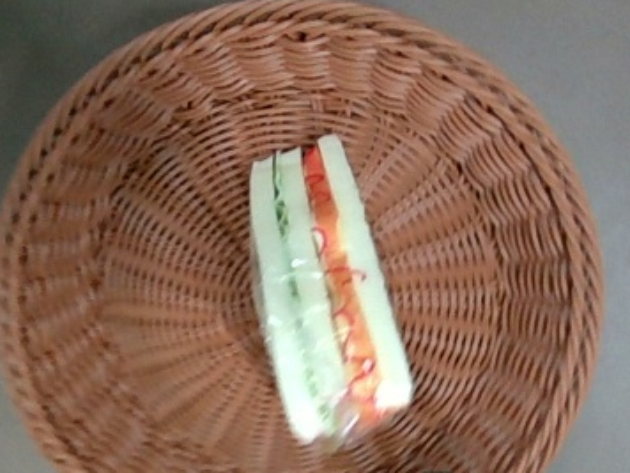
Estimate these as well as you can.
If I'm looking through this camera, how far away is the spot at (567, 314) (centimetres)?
32.6cm.
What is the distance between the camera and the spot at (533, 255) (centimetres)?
33.9cm.
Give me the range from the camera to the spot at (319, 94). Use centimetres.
34.7cm.
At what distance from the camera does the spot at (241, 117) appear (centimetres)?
34.9cm.
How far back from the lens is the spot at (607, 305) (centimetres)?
37.1cm.
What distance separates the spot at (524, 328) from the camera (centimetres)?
35.0cm.
